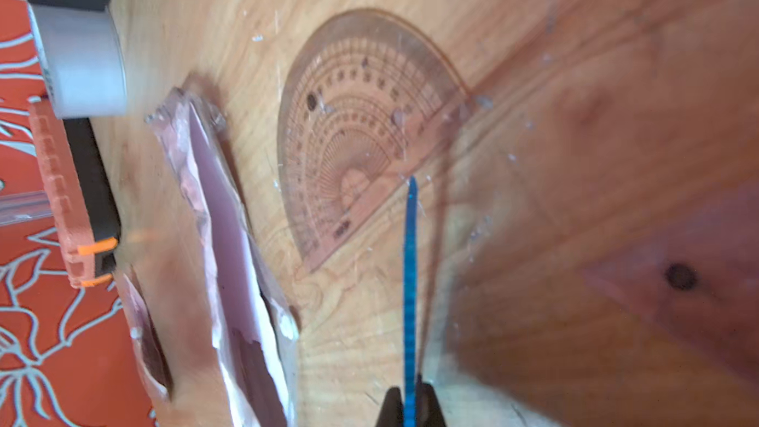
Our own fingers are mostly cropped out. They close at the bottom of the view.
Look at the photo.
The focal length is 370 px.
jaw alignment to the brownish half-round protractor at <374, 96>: 1.1 cm to the left / 6.5 cm up.
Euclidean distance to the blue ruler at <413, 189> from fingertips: 5.3 cm.
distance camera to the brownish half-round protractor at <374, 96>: 10.4 cm.
